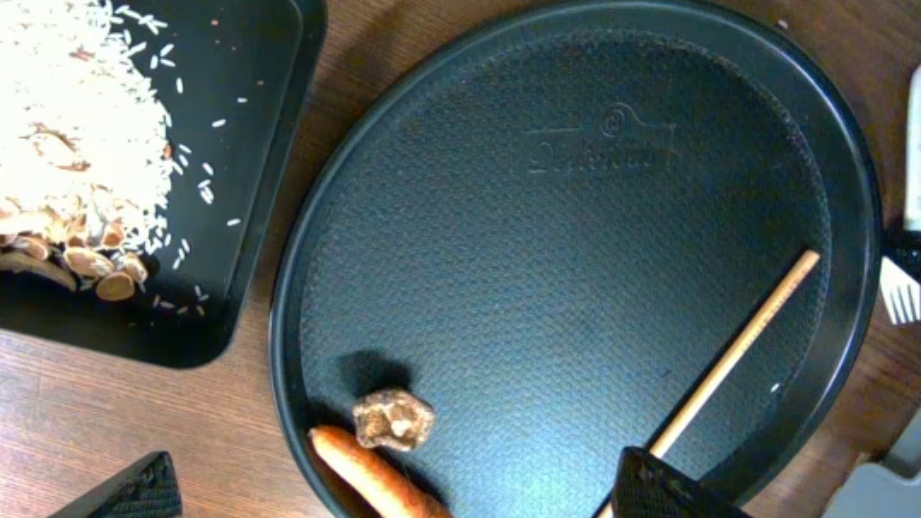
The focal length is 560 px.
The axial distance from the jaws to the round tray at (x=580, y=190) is 22.5 cm.
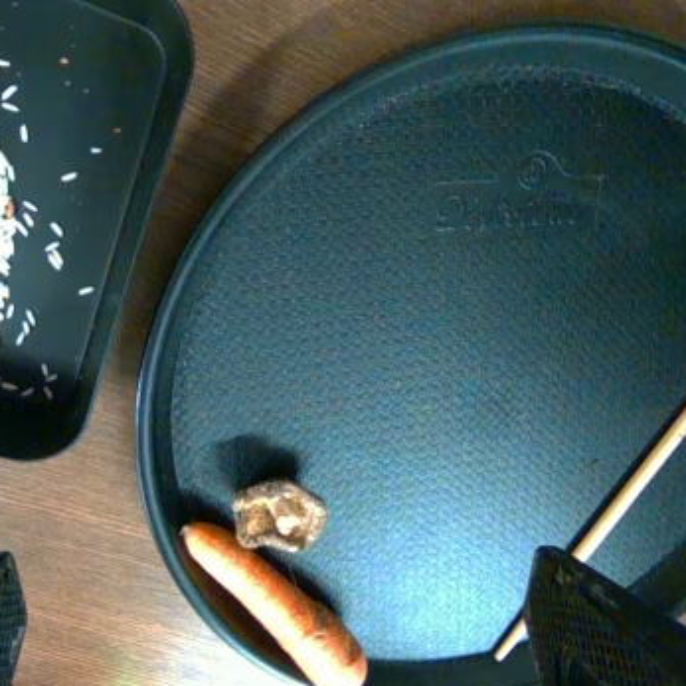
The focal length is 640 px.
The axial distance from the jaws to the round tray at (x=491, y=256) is 22.5 cm.
